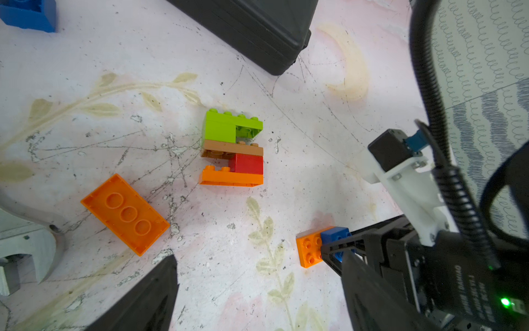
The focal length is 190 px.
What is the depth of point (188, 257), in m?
0.184
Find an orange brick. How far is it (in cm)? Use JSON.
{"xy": [114, 202], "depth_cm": 16.0}
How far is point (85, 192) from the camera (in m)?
0.163
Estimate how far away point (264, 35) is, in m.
0.218
